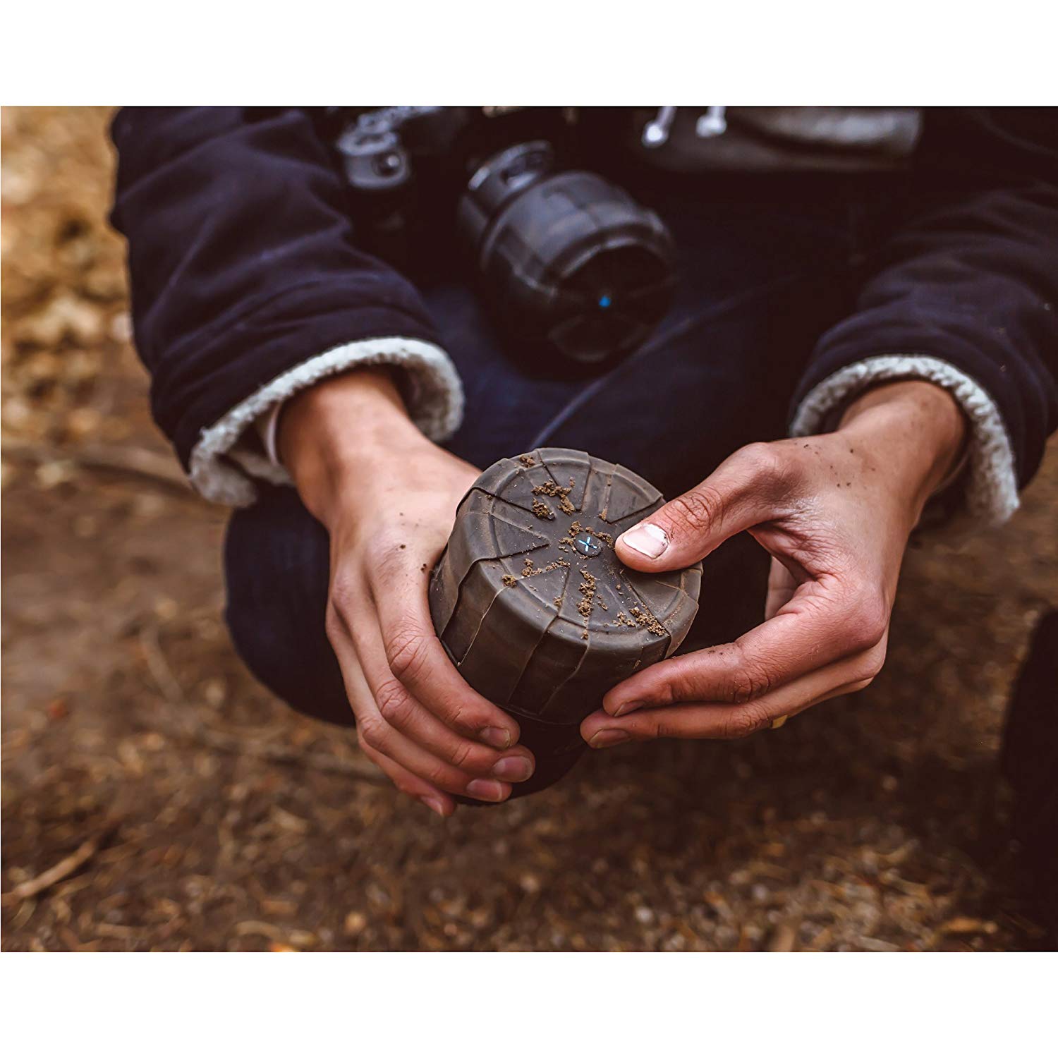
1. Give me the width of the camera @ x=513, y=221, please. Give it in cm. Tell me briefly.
Edge to edge, the camera @ x=513, y=221 spans 11.5 cm.
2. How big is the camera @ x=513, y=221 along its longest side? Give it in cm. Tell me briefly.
Lengthwise, the camera @ x=513, y=221 comes in at around 22.0 cm.
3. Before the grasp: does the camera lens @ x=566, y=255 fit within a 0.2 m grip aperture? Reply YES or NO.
YES.
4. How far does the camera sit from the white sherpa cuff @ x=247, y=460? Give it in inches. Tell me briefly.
The white sherpa cuff @ x=247, y=460 appears at a camera distance of 33.5 in.
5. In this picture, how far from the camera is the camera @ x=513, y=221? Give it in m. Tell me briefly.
Seen from the camera, the camera @ x=513, y=221 lies at a depth of 0.843 m.
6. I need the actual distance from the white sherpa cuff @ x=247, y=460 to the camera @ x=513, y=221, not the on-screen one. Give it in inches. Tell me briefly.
The distance of the white sherpa cuff @ x=247, y=460 from the camera @ x=513, y=221 is about 8.2 in.
